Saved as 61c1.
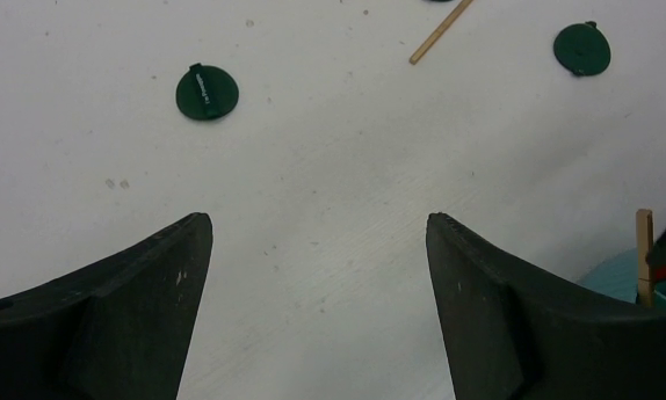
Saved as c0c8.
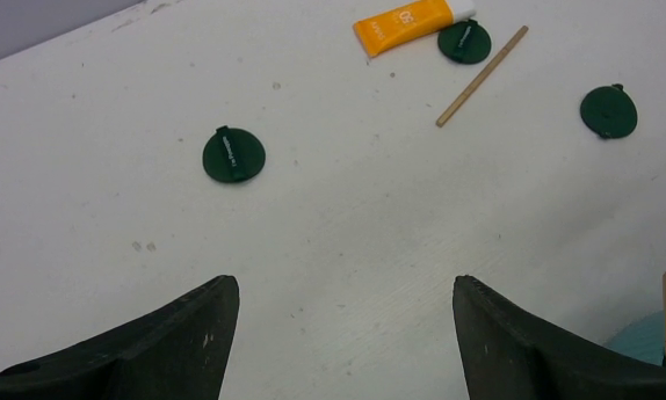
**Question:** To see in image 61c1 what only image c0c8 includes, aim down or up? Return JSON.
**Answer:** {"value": "up"}

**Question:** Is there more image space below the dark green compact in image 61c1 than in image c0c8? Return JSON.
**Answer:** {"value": "yes"}

